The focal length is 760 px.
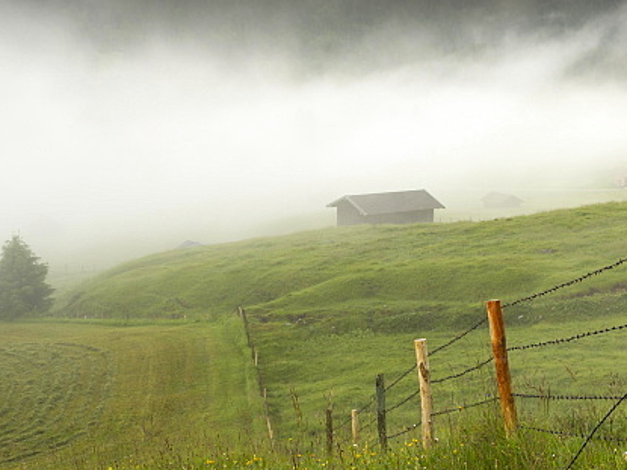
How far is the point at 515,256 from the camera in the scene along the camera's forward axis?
72.2m

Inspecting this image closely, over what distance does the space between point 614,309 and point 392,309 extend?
17.0 meters

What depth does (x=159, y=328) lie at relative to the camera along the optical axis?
7197 cm

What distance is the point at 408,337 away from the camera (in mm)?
53320

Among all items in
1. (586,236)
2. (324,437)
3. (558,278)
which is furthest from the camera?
(586,236)

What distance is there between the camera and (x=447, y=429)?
423 inches

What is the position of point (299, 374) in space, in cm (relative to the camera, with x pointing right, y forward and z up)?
(-86, 4736, -844)

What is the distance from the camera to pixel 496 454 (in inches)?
319

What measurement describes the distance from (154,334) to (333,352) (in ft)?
74.9

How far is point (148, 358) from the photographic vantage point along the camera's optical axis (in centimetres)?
5767

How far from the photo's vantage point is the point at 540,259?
69.9m

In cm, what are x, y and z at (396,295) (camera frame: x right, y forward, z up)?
(713, 6654, -515)

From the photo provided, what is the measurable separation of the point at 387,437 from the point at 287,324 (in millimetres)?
47938

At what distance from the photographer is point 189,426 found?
127ft

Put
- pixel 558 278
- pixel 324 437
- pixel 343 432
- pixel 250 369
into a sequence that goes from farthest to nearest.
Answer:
pixel 558 278
pixel 250 369
pixel 343 432
pixel 324 437

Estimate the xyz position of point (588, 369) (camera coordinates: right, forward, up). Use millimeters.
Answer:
(11662, 33163, -5670)

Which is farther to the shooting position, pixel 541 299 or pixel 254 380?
pixel 541 299

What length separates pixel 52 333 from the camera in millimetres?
76088

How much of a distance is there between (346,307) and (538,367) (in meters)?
30.0

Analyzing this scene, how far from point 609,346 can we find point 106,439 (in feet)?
84.2

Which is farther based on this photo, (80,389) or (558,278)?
(558,278)

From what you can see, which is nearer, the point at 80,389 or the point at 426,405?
the point at 426,405

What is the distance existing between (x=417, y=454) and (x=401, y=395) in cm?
2723
